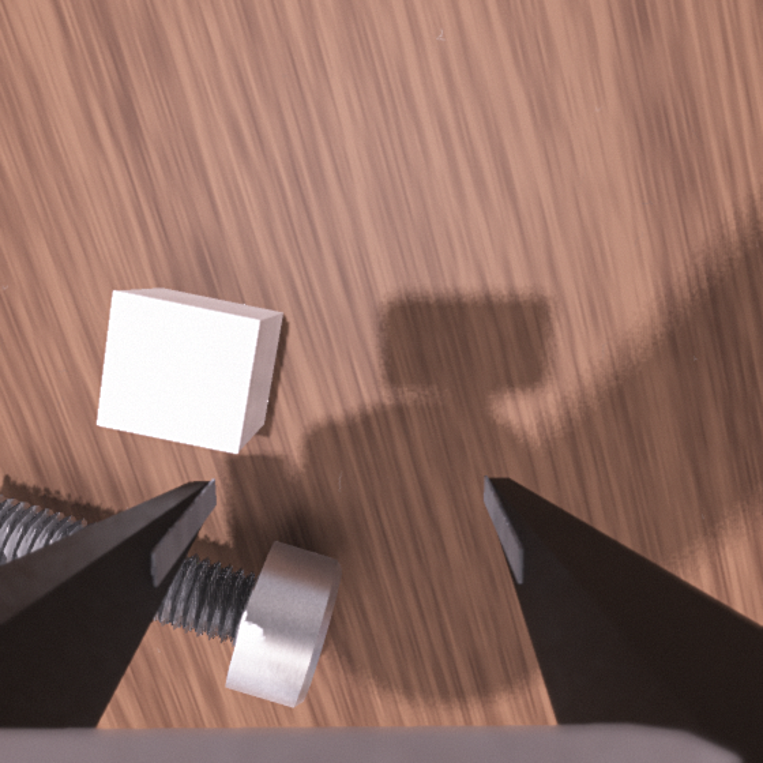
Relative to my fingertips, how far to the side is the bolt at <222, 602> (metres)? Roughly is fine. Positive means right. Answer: -0.03
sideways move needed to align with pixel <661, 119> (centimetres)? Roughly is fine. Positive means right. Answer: 8
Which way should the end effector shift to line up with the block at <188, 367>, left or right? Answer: left
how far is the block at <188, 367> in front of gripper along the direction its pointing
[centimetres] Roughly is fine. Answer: 1
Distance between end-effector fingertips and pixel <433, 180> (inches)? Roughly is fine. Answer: 3
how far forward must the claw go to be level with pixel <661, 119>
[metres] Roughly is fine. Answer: 0.04
